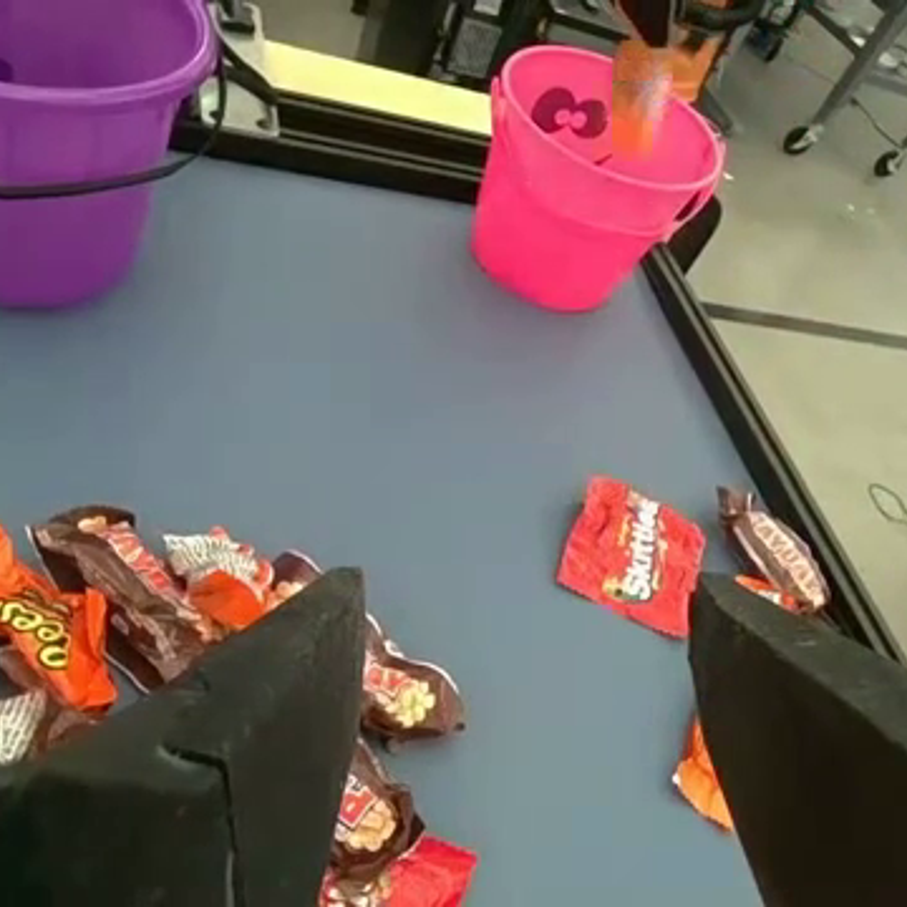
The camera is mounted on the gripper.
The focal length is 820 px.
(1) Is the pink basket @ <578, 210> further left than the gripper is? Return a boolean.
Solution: False
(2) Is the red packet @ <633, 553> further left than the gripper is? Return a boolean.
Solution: False
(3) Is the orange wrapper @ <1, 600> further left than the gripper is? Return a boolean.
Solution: True
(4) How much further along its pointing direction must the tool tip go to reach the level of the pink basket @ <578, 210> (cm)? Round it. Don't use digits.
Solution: Forty centimetres
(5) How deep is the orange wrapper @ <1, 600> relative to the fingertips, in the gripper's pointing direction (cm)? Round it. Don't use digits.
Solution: Fourteen centimetres
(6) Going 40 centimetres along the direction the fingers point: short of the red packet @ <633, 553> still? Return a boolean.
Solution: False
